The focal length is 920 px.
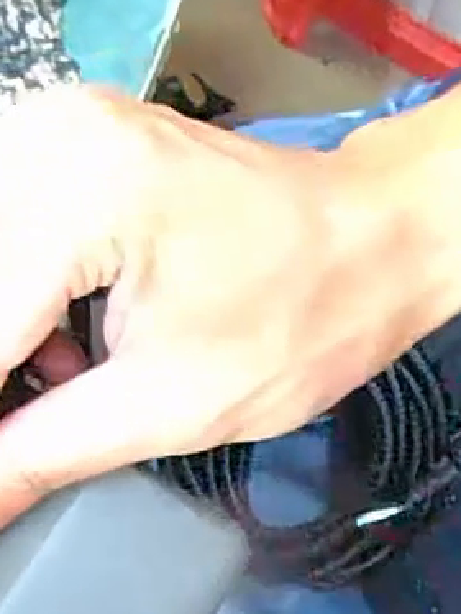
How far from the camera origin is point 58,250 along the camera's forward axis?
17.1cm

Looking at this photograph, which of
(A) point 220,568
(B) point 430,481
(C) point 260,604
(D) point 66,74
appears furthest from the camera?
(C) point 260,604

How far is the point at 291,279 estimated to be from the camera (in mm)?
186

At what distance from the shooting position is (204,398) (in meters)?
0.190

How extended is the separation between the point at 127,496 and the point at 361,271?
0.071 m

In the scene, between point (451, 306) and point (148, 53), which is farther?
point (148, 53)

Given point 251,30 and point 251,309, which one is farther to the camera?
point 251,30

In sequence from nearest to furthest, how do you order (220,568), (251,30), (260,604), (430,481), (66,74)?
(220,568)
(66,74)
(430,481)
(260,604)
(251,30)

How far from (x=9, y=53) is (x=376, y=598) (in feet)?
0.834

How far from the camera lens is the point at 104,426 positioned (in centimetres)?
19.1

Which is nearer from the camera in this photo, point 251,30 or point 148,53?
point 148,53

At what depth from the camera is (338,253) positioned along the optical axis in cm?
19.7

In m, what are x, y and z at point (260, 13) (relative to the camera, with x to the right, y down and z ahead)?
(0.041, -0.423, 1.351)

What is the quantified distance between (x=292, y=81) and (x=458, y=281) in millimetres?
1313

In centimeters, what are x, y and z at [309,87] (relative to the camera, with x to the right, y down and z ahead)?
(12.2, -34.6, 148.8)

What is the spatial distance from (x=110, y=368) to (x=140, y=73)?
16.0 cm

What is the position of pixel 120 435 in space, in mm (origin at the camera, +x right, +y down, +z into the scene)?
(-23, 27, 191)

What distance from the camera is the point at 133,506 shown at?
0.672 feet

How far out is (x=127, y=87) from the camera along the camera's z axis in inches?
12.57

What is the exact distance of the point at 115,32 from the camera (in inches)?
12.65

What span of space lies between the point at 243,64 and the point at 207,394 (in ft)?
4.272

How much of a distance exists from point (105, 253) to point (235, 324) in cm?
3.1

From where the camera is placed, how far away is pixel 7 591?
0.643 feet
